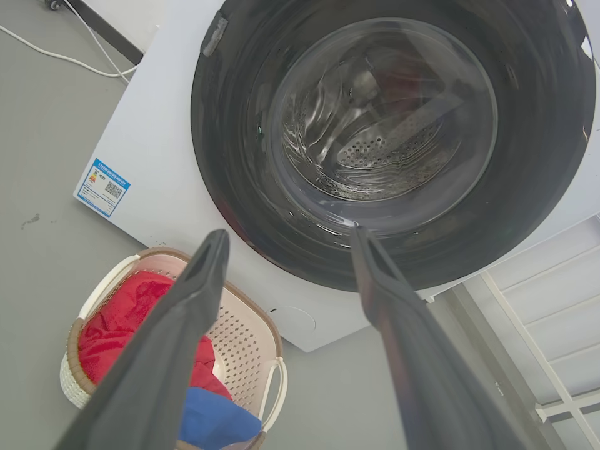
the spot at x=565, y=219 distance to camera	44.3 centimeters.
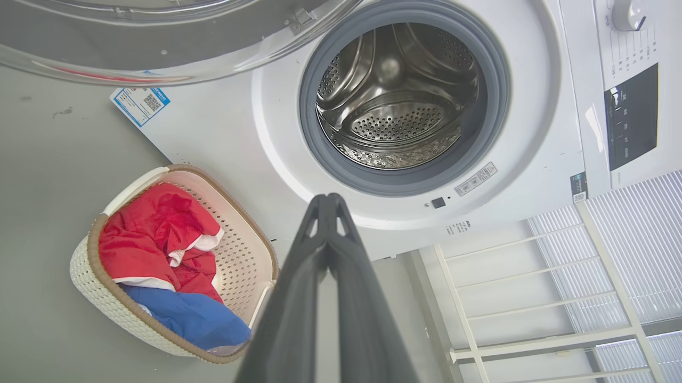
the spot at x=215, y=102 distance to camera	46.0 centimeters.
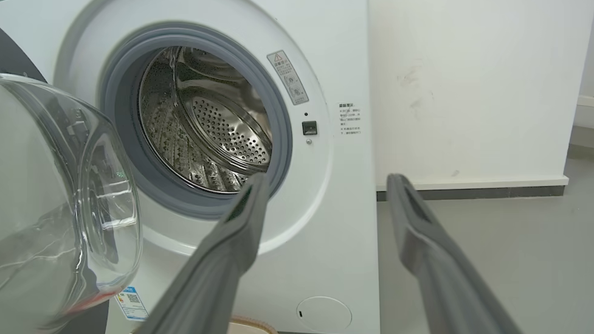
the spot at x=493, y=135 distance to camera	95.4 centimeters.
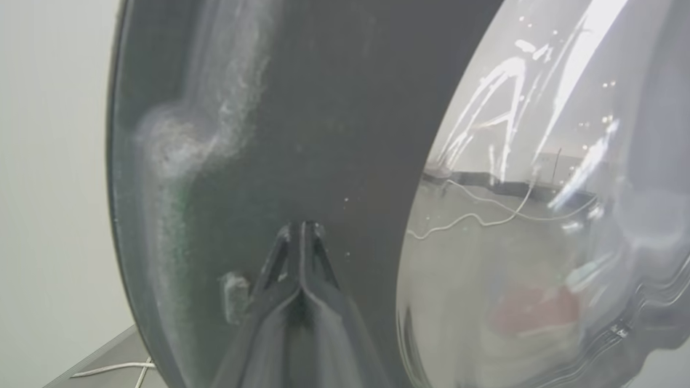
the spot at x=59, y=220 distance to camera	59.0 centimeters.
